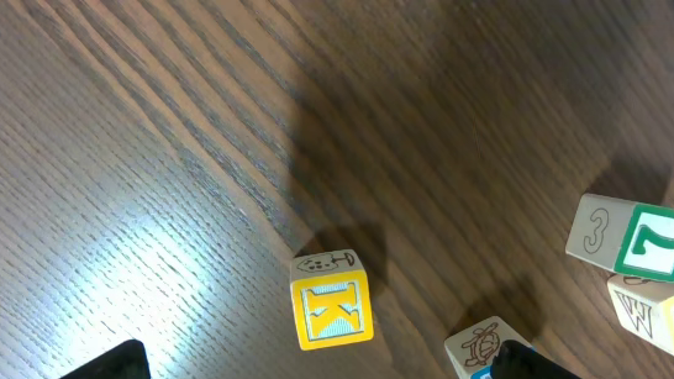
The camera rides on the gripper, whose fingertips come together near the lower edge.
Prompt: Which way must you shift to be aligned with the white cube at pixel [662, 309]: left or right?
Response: right

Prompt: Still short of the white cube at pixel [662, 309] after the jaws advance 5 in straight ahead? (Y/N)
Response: N

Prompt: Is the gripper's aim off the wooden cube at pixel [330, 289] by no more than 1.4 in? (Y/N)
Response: Y

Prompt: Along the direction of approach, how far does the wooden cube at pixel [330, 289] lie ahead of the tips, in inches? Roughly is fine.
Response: 2

